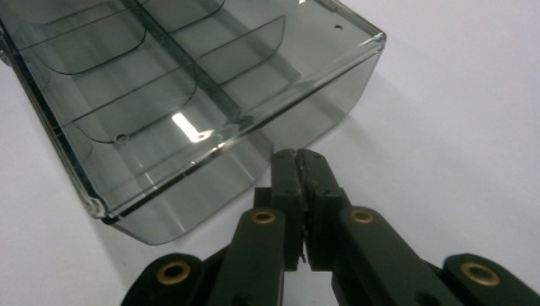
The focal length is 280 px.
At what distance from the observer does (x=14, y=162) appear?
170 millimetres

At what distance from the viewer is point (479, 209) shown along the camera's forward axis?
0.16 m

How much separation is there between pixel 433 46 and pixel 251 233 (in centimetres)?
23.5

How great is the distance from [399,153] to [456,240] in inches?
2.25

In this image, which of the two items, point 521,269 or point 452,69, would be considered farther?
point 452,69

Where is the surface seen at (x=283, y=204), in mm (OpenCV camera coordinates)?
(4, 15, 78)

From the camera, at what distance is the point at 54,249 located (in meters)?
0.14

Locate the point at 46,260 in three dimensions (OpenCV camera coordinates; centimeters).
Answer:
(-11.5, 5.6, 14.2)

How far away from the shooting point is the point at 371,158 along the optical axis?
17.4cm

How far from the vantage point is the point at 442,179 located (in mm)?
166

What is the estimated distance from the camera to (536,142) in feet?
0.59

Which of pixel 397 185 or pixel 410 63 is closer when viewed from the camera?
pixel 397 185

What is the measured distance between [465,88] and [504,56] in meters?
0.05

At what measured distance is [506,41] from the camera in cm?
22.6

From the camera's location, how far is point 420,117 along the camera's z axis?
18.9 centimetres

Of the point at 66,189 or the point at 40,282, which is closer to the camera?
the point at 40,282

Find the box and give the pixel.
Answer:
[192,96]

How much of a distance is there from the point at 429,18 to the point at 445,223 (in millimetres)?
184
